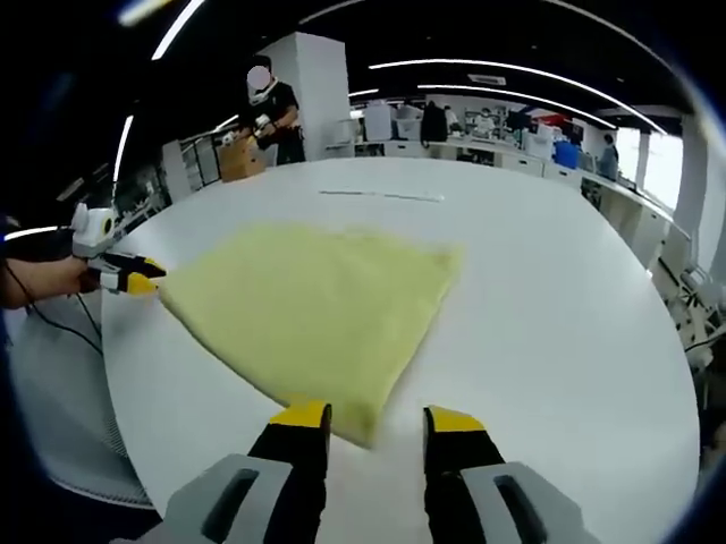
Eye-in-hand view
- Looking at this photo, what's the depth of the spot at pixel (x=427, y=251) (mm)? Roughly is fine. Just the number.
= 276
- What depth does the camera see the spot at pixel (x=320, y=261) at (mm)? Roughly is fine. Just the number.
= 255
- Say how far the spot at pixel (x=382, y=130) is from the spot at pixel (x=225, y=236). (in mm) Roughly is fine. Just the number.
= 2257
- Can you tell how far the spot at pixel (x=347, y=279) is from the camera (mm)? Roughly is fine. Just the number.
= 225
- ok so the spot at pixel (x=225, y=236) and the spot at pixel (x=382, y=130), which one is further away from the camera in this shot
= spot at pixel (x=382, y=130)
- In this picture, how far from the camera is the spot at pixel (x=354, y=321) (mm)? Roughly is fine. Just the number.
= 183
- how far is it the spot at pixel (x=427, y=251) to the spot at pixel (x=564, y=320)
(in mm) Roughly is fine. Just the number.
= 172
